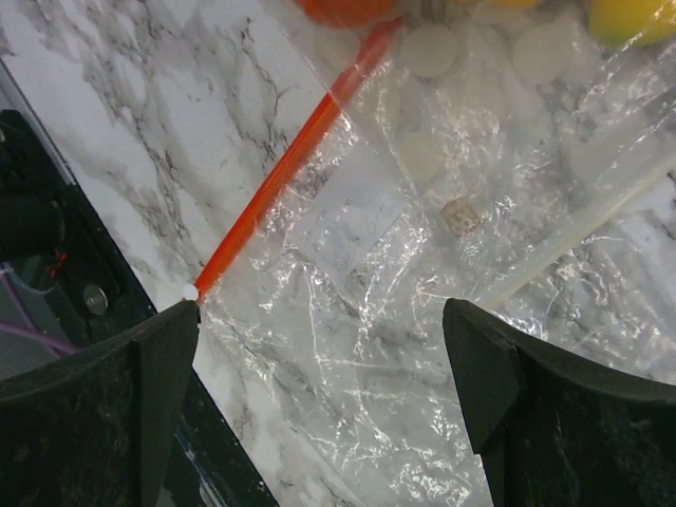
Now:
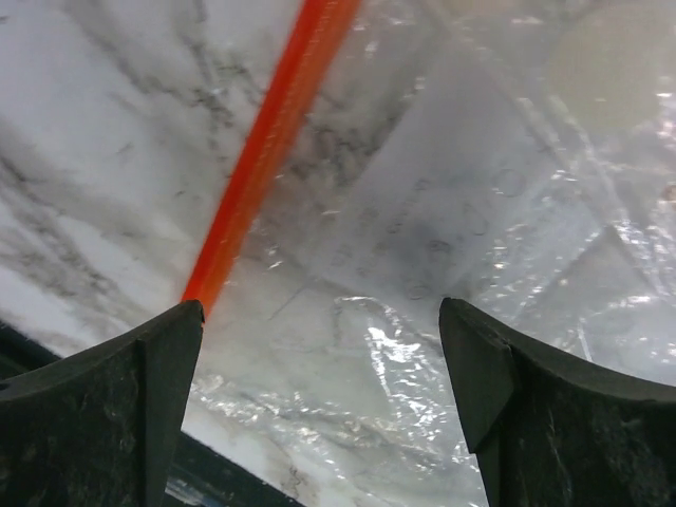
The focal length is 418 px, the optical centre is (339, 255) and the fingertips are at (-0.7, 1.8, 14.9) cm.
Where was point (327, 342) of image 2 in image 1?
[290, 294]
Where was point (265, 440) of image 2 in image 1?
[235, 373]
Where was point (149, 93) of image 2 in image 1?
[243, 139]
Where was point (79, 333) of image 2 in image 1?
[155, 263]
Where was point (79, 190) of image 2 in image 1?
[195, 177]
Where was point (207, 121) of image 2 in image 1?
[264, 156]
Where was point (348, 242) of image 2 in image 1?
[311, 228]
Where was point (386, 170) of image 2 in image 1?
[333, 192]
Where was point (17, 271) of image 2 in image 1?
[142, 216]
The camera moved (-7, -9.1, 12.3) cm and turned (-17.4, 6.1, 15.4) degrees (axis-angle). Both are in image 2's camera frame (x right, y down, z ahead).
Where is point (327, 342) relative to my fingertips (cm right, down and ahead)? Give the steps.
Same point in image 1: (290, 294)
Lens distortion: small
With the camera's turn undone = (290, 294) rotated by (17.4, -6.1, -15.4) degrees = (239, 185)
Parallax in y = 185 - 342 = -157 px
Pixels from centre = 185 - 255 = -70 px
Depth = (focal length * move down - pixels from centre * move ahead) / parallax = (418 * (-9.1) - (-70) * 12.3) / (-157) = (-3803.8 - (-861)) / (-157) = -2942.8 / (-157) = 18.7 cm
Right of the camera = (x - centre x) * depth / focal length = (327 - 339) * 18.7 / 418 = -0.5 cm
Down from the camera = (y - centre y) * depth / focal length = (342 - 255) * 18.7 / 418 = 3.9 cm
Offset = (right, down, depth) - fingertips = (-0.5, 3.9, 18.7) - (-0.7, 1.8, 14.9) = (0.2, 2.1, 3.8) cm
Would closing now pinch that exact spot? no
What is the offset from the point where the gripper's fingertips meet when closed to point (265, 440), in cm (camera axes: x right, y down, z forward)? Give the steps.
Same point in image 1: (235, 373)
Lens distortion: small
With the camera's turn undone = (235, 373) rotated by (17.4, -6.1, -15.4) degrees = (211, 274)
Parallax in y = 274 - 440 = -166 px
Pixels from centre = 274 - 255 = 19 px
Depth = (focal length * move down - pixels from centre * move ahead) / parallax = (418 * (-9.1) - 19 * 12.3) / (-166) = (-3803.8 - 233.7) / (-166) = -4037.5 / (-166) = 24.3 cm
Right of the camera: about -4.4 cm
Down from the camera: about 10.9 cm
Offset = (right, down, depth) - fingertips = (-4.4, 10.9, 24.3) - (-0.7, 1.8, 14.9) = (-3.7, 9.1, 9.4) cm
Would closing now pinch that exact spot? no
